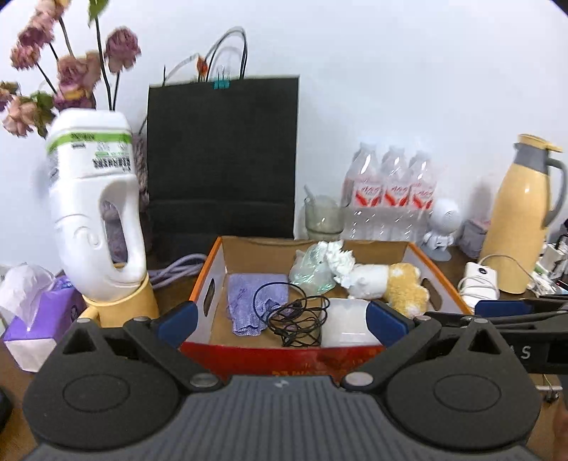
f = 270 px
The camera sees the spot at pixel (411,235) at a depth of 545 mm.
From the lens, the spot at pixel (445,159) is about 499 mm away.
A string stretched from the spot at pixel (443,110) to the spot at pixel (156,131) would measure 570 mm.
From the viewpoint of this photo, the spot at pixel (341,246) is 394 mm away.
